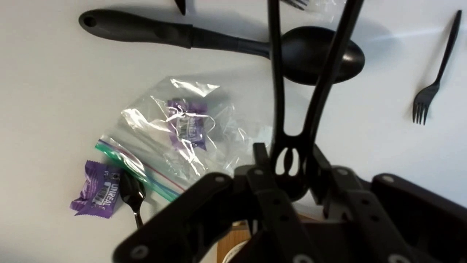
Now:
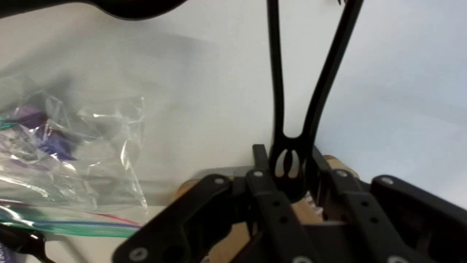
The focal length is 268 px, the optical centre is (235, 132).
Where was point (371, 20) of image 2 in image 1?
[427, 140]
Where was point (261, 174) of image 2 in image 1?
on the gripper
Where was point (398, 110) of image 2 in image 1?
hidden
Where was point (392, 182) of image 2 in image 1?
on the gripper
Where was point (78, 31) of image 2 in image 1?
[250, 71]
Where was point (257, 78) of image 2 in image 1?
[340, 146]
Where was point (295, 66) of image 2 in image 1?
[367, 149]
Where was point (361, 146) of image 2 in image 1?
hidden
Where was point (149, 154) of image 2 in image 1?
hidden
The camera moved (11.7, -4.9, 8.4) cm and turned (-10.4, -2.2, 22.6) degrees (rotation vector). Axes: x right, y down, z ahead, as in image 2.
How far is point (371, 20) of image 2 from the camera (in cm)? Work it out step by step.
Match in image 1: (427, 140)
Lens distortion: small
Corrected for the turn = (427, 140) rotated by (10.4, 2.2, -22.6) degrees = (428, 10)
Shift in x = 428 - 371 = 57 px
Pixels from centre = 428 - 235 = 193 px
Depth = (focal length * move right - pixels from centre * move ahead) / shift = (268 * 11.7 - 193 * 8.4) / 57 = (3135.6 - 1621.2) / 57 = 1514.4 / 57 = 26.6 cm
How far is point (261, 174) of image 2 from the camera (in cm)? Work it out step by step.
Match in image 1: it moves with the camera, so can't triangulate
Depth ~ 12.6 cm
